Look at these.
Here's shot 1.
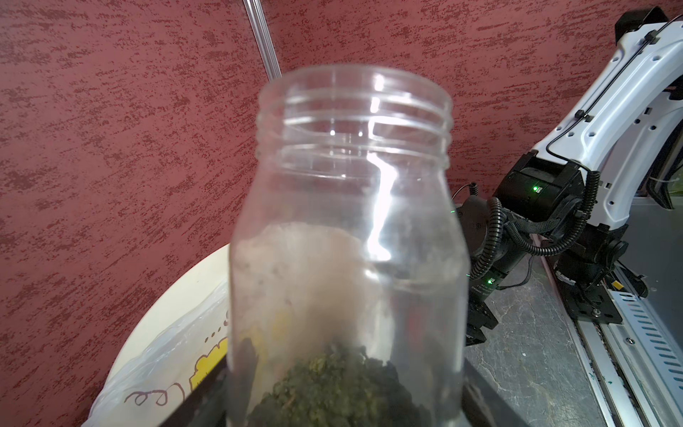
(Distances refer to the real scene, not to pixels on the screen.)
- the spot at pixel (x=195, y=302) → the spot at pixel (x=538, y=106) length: 85.1 centimetres
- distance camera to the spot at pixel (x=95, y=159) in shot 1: 38.8 centimetres
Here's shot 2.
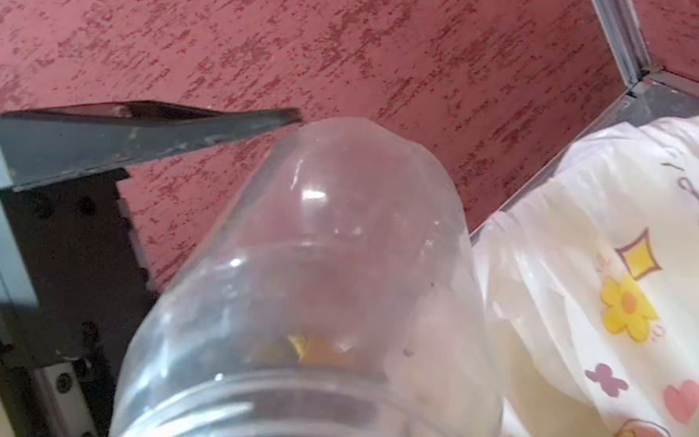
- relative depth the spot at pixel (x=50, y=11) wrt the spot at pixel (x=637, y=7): -9.0 centimetres
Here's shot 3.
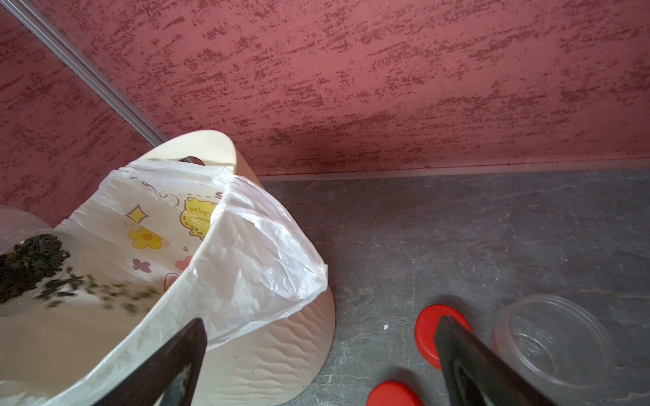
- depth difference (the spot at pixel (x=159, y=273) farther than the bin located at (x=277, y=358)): 6.4 centimetres
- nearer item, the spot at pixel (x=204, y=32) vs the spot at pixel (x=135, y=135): The spot at pixel (x=204, y=32)
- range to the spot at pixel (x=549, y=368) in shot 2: 26.2 centimetres
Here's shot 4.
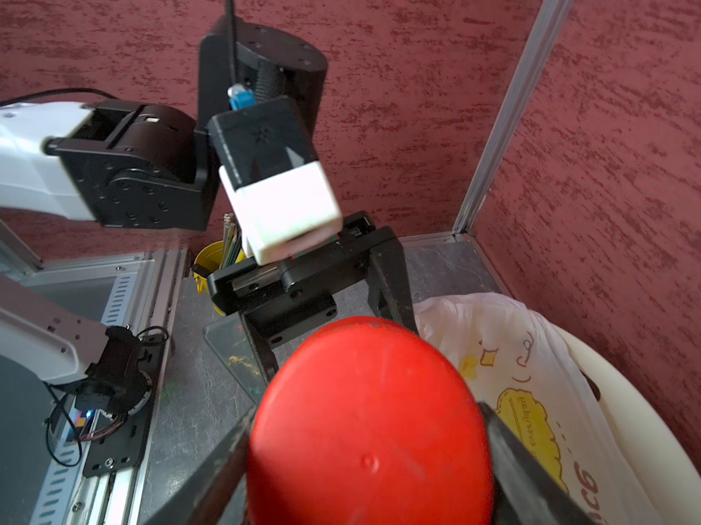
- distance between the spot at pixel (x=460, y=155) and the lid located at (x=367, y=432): 71.8 centimetres
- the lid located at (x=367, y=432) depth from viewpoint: 7.3 centimetres
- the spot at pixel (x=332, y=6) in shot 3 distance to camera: 33.3 centimetres
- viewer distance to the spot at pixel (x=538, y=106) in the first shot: 62.4 centimetres
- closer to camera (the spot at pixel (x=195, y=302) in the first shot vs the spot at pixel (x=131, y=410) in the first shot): The spot at pixel (x=131, y=410) in the first shot
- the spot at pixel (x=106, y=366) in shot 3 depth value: 12.7 centimetres
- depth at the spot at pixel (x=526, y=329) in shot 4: 28.3 centimetres
